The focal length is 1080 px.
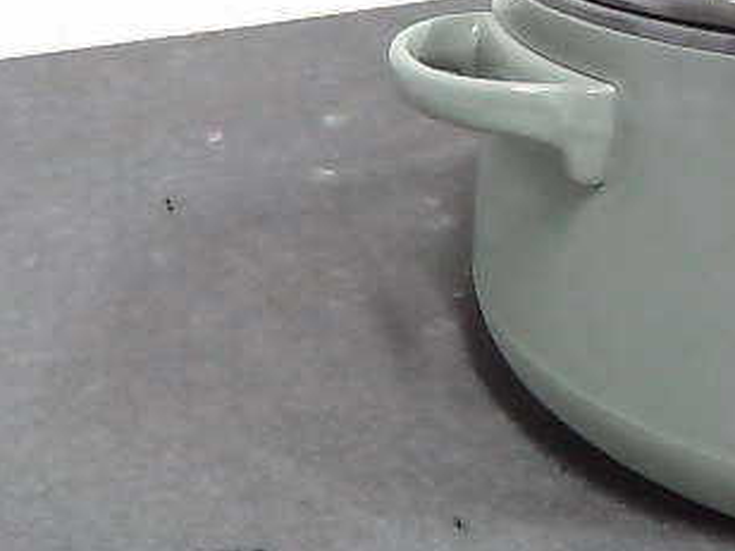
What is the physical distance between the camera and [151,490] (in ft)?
1.08

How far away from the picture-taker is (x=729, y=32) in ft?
0.81

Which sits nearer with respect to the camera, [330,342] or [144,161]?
[330,342]

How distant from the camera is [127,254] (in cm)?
47.1

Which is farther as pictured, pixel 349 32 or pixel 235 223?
pixel 349 32

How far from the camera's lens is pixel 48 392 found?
1.241 ft

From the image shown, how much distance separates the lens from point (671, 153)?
10.51 inches

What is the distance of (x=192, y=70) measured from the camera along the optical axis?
0.69 meters

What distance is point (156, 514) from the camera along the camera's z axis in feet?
1.05

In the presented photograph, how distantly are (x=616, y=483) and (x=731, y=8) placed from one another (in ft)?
0.46

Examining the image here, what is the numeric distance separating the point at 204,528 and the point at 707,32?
186 millimetres

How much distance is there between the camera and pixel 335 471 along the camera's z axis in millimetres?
335

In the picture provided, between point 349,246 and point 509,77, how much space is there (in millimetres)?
168

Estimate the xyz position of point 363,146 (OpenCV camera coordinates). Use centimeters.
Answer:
(-0.2, -6.5, 56.2)

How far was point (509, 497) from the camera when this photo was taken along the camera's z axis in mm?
322

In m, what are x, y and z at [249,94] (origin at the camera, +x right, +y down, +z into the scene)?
(-0.069, -0.106, 0.640)

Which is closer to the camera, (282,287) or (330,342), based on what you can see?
(330,342)

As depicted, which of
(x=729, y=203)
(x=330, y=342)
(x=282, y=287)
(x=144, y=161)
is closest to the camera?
(x=729, y=203)

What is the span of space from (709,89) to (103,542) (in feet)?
0.66

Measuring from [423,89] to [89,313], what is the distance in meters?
0.20

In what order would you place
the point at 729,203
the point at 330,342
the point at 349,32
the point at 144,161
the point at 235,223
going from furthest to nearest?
1. the point at 349,32
2. the point at 144,161
3. the point at 235,223
4. the point at 330,342
5. the point at 729,203

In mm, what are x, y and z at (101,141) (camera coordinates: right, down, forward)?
(-146, -74, 590)

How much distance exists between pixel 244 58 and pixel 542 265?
1.389 ft
